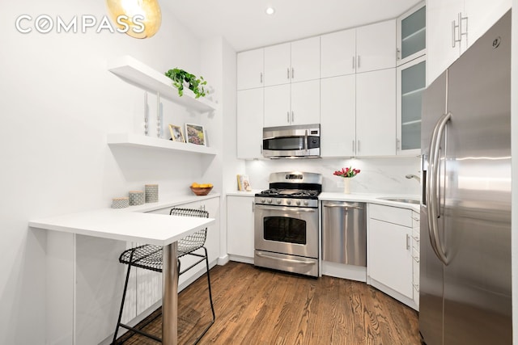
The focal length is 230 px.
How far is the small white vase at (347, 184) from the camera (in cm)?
285.6
